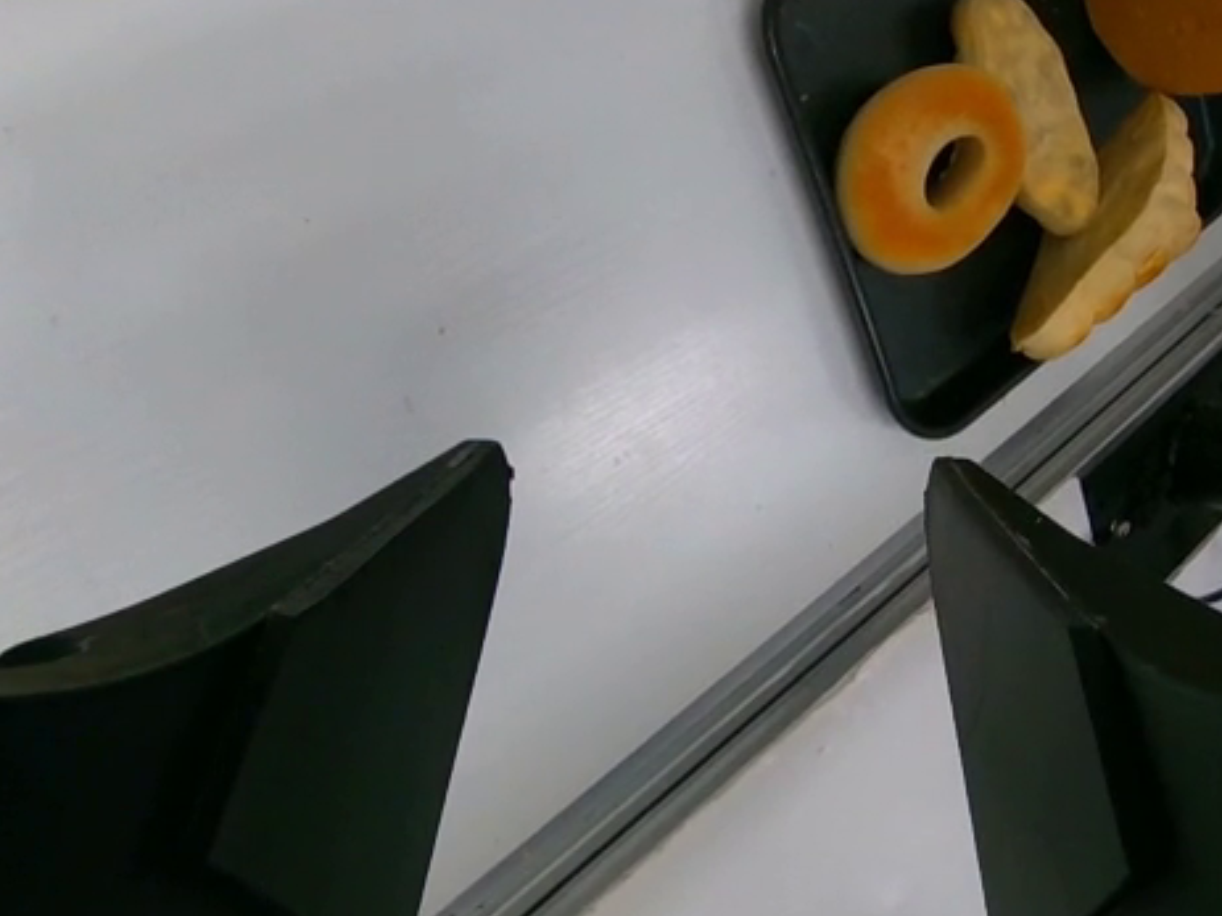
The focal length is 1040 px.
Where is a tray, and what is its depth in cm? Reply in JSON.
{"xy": [861, 1], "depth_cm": 47.6}
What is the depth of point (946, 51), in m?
0.51
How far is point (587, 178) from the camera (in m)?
0.41
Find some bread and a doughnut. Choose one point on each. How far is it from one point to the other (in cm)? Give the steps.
Bread: at (1141, 228), depth ≈ 50.8 cm
Doughnut: at (914, 207), depth ≈ 45.7 cm
Offset in the image plane ≈ 12.0 cm
Depth offset = 50.8 - 45.7 = 5.1 cm
Straight-line distance = √(offset in the image plane² + depth offset²) = √(12.0² + 5.1²) = 13.0 cm
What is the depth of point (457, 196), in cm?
37.7
